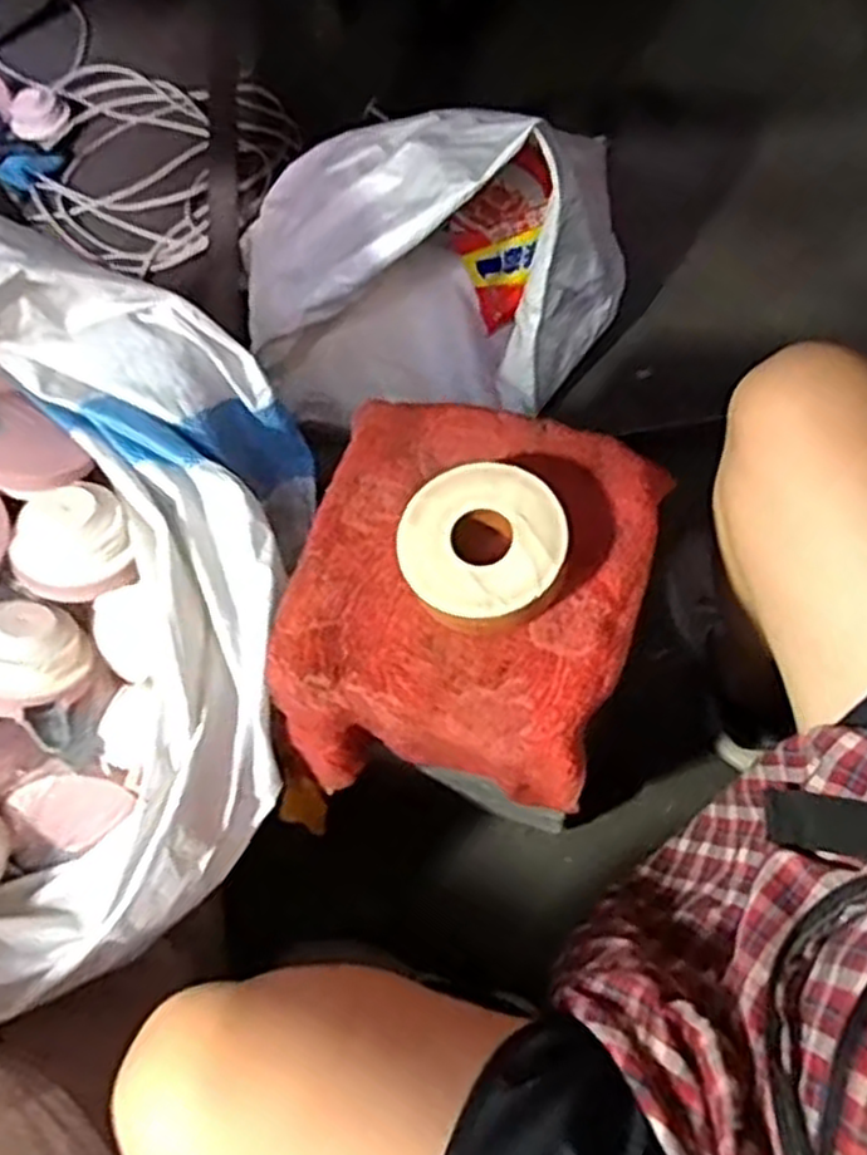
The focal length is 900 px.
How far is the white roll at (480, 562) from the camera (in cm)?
53.9
